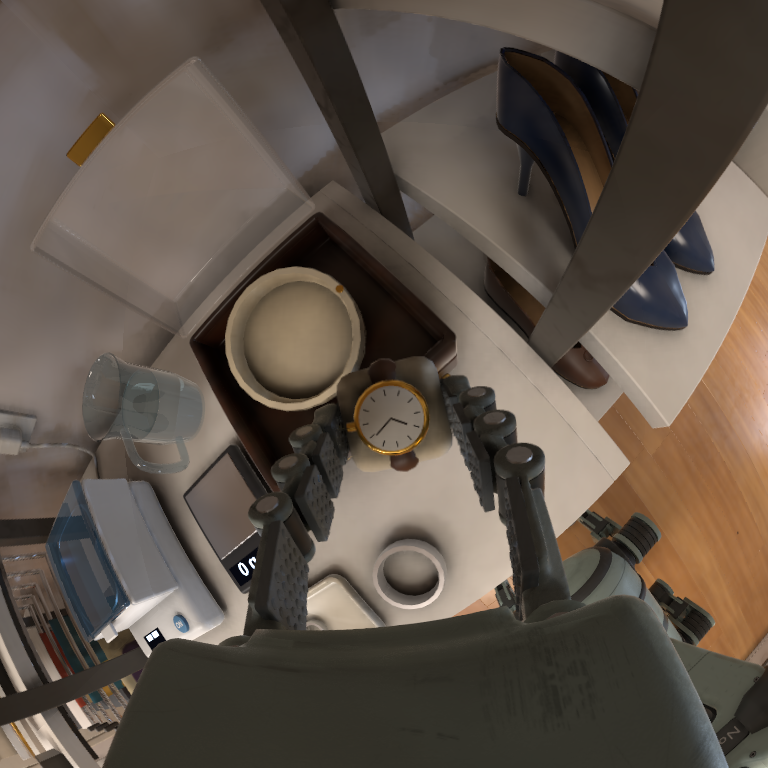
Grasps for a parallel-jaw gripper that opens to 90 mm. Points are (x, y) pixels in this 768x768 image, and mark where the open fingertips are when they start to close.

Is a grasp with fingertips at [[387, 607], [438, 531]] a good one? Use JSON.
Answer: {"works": true}

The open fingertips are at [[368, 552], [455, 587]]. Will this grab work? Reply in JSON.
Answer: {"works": true}

